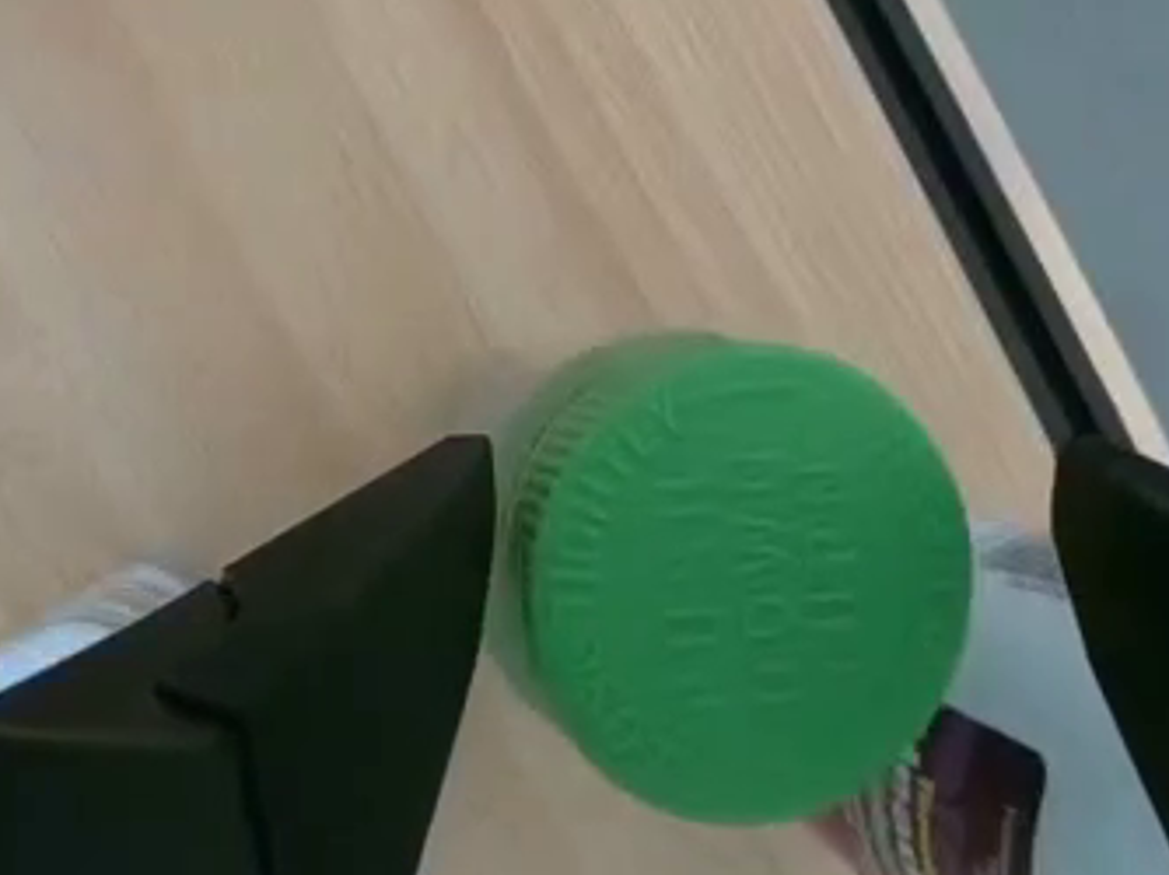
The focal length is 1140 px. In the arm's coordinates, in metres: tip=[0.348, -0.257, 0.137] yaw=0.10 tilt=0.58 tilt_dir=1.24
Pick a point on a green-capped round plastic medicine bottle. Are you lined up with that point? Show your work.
Green-capped round plastic medicine bottle: at (747, 565)
Spot straight below the gripper: (794, 477)
Gap right in the picture ≈ -0.007 m
Gap up in the picture ≈ -0.007 m
Picture right, in the arm's axes = (cos(yaw), sin(yaw)) = (cos(0.10), sin(0.10)) = (0.995, 0.100)
Picture up, in the arm's axes = (-sin(yaw), cos(yaw)) = (-0.100, 0.995)
Move = gap right × picture right + gap up × picture up = -0.007 × (0.995, 0.100) + (-0.007) × (-0.100, 0.995) = (-0.006, -0.008) m
New position = tip + move = (0.348, -0.257) + (-0.006, -0.008) = (0.342, -0.265) m
Length of the move = √((-0.006)² + (-0.008)²) = 0.010 m
Lined up (within 0.02 m)? 0.010 < 0.02, so yes
